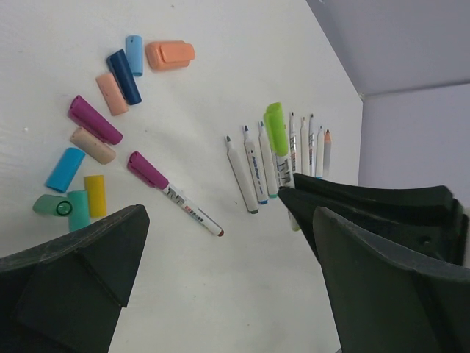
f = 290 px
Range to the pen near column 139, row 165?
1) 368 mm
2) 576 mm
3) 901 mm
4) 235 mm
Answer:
4)
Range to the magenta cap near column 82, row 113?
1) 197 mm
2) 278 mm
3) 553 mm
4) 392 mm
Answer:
1)
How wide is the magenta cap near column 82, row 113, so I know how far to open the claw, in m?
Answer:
0.015 m
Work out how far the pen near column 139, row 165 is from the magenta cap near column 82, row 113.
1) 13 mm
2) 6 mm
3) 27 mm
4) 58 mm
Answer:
4)
